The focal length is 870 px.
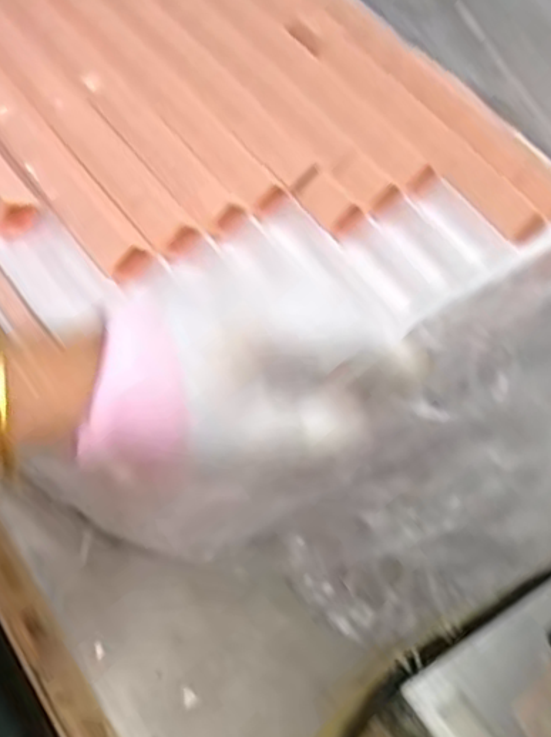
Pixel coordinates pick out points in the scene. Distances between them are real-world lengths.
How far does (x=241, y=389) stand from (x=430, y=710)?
7.31 inches

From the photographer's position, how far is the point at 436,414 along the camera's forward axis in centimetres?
41.3

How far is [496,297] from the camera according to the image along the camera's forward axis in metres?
0.460

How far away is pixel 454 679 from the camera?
15.83 inches

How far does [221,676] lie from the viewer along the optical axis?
17.10 inches

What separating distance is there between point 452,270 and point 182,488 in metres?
0.192

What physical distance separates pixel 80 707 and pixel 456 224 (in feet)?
1.044

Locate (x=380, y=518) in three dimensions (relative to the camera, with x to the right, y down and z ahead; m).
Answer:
(0.053, 0.076, 0.450)

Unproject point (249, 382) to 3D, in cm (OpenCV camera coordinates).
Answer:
(-0.9, 0.5, 31.4)

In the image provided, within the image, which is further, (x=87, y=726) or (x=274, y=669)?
(x=274, y=669)

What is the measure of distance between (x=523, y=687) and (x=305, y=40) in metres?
0.401

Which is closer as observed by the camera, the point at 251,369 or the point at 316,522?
the point at 251,369

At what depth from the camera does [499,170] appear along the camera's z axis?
1.683ft

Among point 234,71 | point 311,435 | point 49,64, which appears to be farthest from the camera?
point 234,71

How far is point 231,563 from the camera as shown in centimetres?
45.6

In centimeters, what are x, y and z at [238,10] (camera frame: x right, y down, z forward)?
(-2.5, -23.8, 57.1)

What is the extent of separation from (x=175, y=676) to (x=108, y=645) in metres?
0.036

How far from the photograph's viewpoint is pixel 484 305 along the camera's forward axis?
18.11 inches

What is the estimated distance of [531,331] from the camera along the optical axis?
1.411 feet

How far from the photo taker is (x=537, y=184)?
1.665ft

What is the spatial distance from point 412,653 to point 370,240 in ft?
0.704

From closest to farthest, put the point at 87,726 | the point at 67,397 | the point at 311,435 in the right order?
the point at 67,397
the point at 311,435
the point at 87,726

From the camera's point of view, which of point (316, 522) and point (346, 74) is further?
point (346, 74)
